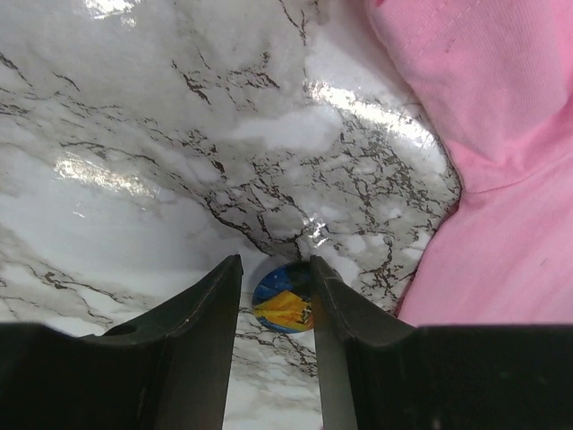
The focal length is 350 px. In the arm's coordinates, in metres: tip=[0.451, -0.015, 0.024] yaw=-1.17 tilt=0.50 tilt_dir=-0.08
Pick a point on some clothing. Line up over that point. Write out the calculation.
Clothing: at (486, 64)
Going straight down, the gripper lands at: (270, 255)
Gap right in the picture ≈ 0.065 m
Gap up in the picture ≈ 0.078 m
Picture right, in the arm's axes = (cos(yaw), sin(yaw)) = (cos(-1.17), sin(-1.17)) = (0.390, -0.921)
Picture up, in the arm's axes = (-sin(yaw), cos(yaw)) = (0.921, 0.390)
Move = gap right * picture right + gap up * picture up = 0.065 * (0.390, -0.921) + 0.078 * (0.921, 0.390) = (0.097, -0.029) m
Target = tip + move = (0.451, -0.015) + (0.097, -0.029) = (0.548, -0.044) m
Length of the move = sqrt(0.097^2 + (-0.029)^2) = 0.101 m
Already lined up (within 0.02 m)? 0.101 >= 0.02, so no
